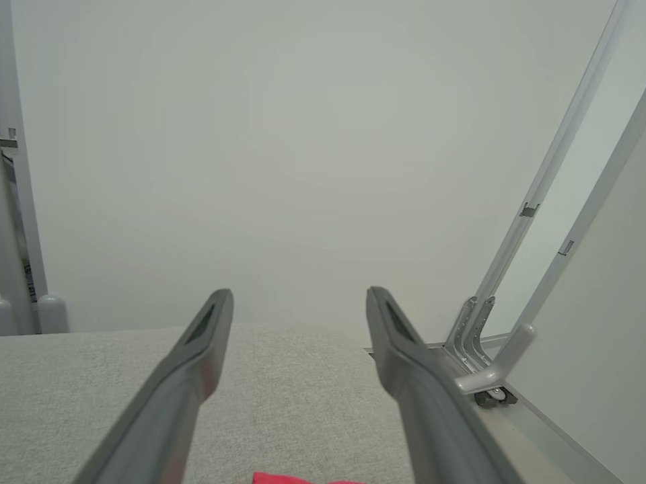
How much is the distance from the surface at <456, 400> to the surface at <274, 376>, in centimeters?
24.5 centimeters
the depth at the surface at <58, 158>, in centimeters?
39.5 centimeters
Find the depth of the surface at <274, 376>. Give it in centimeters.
28.6 centimeters
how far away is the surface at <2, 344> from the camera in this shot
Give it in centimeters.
23.7 centimeters
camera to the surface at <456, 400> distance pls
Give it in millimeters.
68 millimeters
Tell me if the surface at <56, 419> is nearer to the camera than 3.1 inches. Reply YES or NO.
NO
